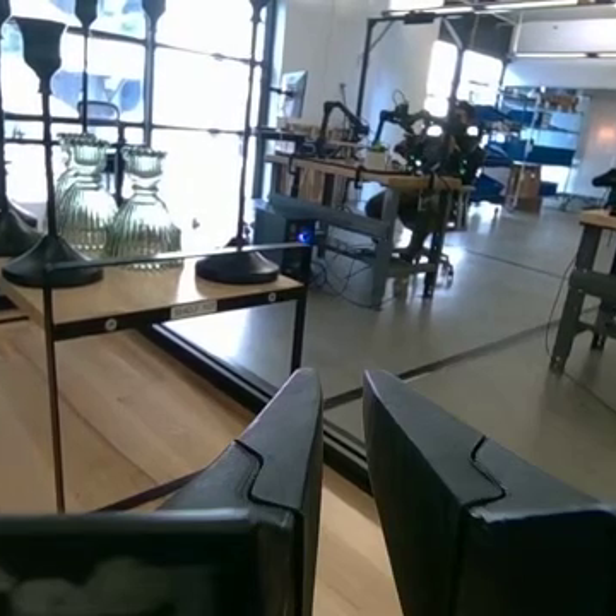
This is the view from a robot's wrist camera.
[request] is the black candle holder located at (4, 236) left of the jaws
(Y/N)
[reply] Y
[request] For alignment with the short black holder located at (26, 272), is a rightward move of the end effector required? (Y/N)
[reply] N
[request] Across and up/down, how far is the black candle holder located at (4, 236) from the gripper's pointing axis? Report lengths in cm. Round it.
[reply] To center the black candle holder located at (4, 236) on the tool axis, the gripper moves 25 centimeters to the left and 5 centimeters down.
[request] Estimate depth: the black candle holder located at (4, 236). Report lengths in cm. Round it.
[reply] The black candle holder located at (4, 236) has a depth from the camera of 44 centimeters.
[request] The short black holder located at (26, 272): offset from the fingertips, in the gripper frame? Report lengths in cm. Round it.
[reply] The TCP reaches the short black holder located at (26, 272) after a tool-frame translation of 20 centimeters to the left, 6 centimeters down and 27 centimeters forward.
